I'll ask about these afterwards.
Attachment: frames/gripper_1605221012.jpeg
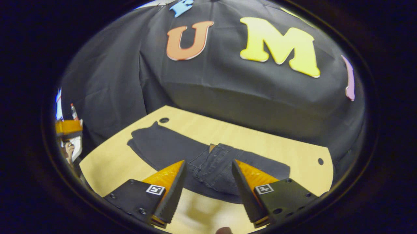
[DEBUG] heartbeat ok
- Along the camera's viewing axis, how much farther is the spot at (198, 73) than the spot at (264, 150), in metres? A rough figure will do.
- Seen from the camera, the spot at (198, 73) lies further off than the spot at (264, 150) by about 0.11 m.
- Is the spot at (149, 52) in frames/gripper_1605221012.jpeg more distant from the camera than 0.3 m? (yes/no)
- yes
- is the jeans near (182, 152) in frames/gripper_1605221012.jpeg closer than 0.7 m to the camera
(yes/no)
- yes
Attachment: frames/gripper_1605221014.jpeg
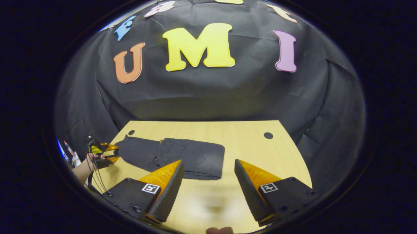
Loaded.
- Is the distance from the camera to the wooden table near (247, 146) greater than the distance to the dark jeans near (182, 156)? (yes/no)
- yes
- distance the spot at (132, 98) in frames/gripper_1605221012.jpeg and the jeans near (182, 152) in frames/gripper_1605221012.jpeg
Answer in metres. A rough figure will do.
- The actual distance between the spot at (132, 98) in frames/gripper_1605221012.jpeg and the jeans near (182, 152) in frames/gripper_1605221012.jpeg is close to 0.74 m.
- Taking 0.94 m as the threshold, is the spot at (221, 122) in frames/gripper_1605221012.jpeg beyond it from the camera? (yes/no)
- no
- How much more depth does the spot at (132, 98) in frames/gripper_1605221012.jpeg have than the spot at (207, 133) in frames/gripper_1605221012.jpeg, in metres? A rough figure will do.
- Relative to the camera, the spot at (132, 98) in frames/gripper_1605221012.jpeg is deeper than the spot at (207, 133) in frames/gripper_1605221012.jpeg by 0.24 m.
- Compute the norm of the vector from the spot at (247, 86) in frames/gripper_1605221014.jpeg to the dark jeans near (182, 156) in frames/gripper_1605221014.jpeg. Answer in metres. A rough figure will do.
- Going straight from the spot at (247, 86) in frames/gripper_1605221014.jpeg to the dark jeans near (182, 156) in frames/gripper_1605221014.jpeg covers 0.47 m.
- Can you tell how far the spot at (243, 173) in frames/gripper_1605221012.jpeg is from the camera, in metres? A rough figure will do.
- The spot at (243, 173) in frames/gripper_1605221012.jpeg sits 0.10 m from the camera.
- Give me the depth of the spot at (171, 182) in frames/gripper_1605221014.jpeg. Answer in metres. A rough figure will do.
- From the look of it, the spot at (171, 182) in frames/gripper_1605221014.jpeg is 0.08 m from the camera.
